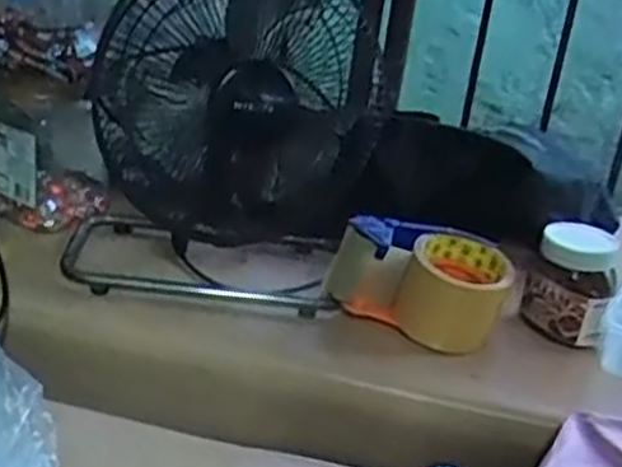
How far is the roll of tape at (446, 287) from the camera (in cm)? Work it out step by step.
Edge pixels: (472, 239), (431, 350)
Physical size ≈ 10.8 cm
Apparent size = sqrt((472 - 431)^2 + (350 - 239)^2) = 118 px
Focal length ≈ 890 px
Distance from the camera = focal length * physical size / apparent size = 890 * 10.8 / 118 = 81.5 cm
